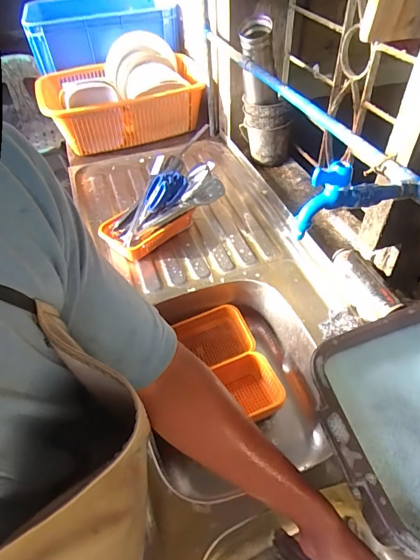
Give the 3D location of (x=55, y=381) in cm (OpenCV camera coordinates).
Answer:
(-11.0, 7.2, 26.6)

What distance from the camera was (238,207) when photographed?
0.982 metres

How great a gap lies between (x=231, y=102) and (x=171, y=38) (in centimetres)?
42.9

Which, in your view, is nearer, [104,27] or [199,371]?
[199,371]

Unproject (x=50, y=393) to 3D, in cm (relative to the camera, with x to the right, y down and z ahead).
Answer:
(-11.2, 8.0, 26.2)

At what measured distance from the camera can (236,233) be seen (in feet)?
2.915

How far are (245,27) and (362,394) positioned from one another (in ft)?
2.678

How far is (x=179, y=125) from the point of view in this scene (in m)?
1.160

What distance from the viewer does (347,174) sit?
44.1 centimetres

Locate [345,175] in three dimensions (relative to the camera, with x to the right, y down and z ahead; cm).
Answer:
(16.0, -12.4, 44.0)

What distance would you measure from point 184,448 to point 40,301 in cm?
26.3

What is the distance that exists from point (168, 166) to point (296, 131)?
14.80 inches

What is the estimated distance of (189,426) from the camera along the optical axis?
428 millimetres

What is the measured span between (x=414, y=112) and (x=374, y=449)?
0.424 m

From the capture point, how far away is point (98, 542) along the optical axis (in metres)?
0.297

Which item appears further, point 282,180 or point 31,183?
point 282,180

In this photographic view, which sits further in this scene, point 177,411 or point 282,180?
point 282,180

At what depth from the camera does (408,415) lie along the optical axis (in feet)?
1.406

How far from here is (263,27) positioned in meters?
0.834

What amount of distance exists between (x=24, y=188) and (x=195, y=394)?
283 millimetres

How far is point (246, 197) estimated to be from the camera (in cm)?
98.2

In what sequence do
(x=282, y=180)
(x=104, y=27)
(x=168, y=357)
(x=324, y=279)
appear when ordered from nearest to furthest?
(x=168, y=357) → (x=324, y=279) → (x=282, y=180) → (x=104, y=27)

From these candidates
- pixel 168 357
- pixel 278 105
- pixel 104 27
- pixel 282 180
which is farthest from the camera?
pixel 104 27
